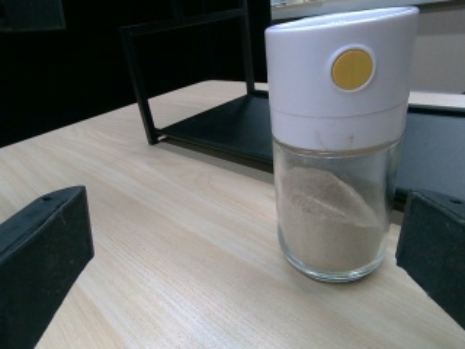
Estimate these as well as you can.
(1) Image-space vertical direction needed to move the jar onto the yellow button: up or down?
Solution: Up
(2) Which horizontal direction must the yellow button itself travel to be centred in the picture?
Solution: Left
